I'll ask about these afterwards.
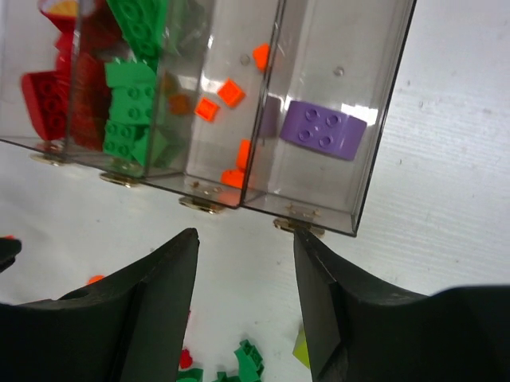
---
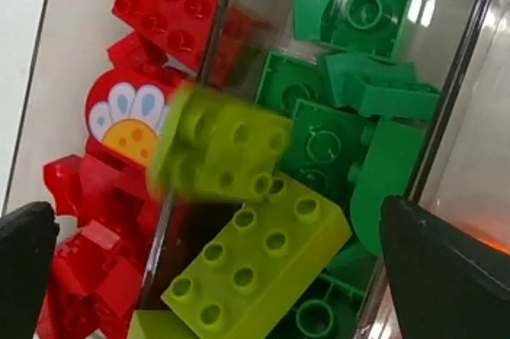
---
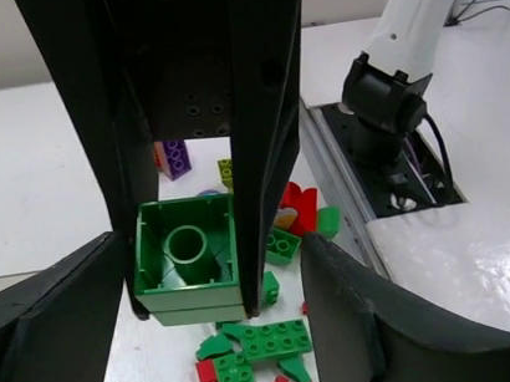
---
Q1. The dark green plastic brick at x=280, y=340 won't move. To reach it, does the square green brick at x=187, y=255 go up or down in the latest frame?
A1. Down

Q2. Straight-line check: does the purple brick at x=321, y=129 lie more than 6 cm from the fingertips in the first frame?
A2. Yep

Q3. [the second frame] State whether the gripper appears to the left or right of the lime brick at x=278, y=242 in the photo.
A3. Left

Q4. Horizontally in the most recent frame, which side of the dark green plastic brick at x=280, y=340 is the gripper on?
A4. Left

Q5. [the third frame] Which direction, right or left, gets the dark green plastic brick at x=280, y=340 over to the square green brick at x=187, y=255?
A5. Left

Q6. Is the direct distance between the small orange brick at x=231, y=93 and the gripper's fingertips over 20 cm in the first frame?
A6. Nope

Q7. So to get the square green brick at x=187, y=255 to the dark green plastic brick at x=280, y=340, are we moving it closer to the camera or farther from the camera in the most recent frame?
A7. Farther

